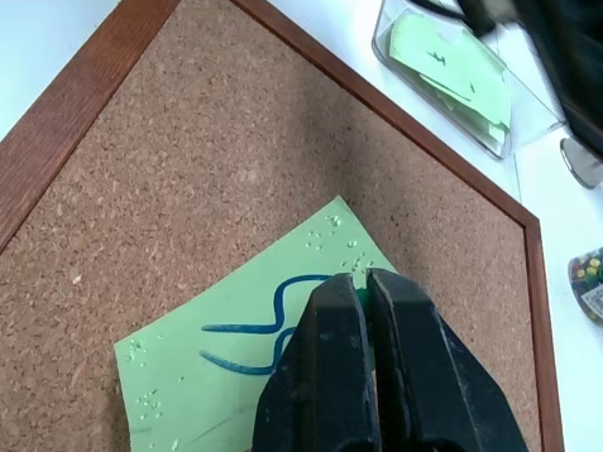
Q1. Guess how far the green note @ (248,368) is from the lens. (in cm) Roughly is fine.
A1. 14 cm

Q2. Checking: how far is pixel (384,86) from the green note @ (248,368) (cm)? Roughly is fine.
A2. 23 cm

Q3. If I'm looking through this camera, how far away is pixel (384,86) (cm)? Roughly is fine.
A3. 32 cm

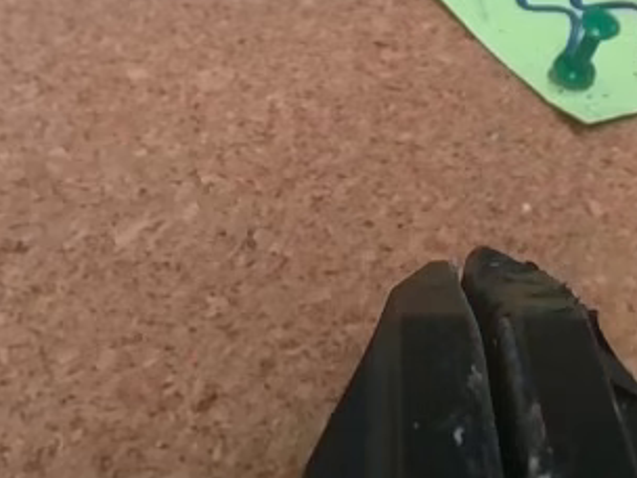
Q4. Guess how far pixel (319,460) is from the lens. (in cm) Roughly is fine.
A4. 7 cm

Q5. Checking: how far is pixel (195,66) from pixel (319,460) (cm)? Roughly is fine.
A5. 9 cm

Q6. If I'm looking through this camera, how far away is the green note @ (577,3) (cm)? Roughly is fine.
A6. 16 cm

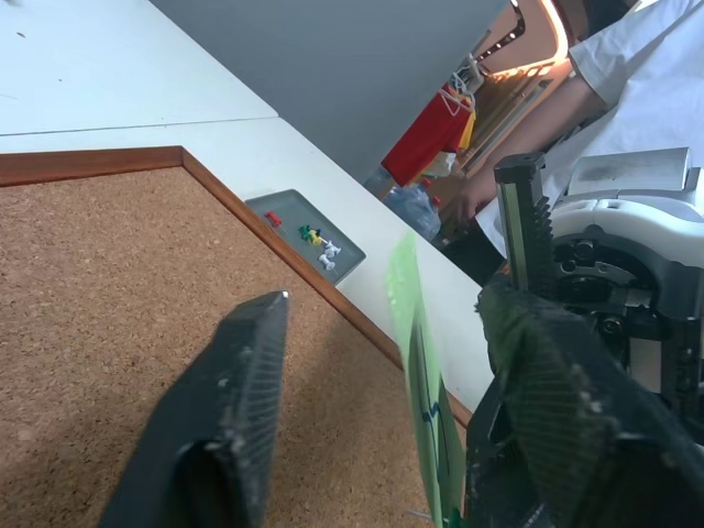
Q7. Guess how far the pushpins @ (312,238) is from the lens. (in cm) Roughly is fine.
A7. 36 cm

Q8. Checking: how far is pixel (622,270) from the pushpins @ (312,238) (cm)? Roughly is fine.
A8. 25 cm

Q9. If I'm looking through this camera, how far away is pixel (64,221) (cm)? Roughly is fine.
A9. 19 cm

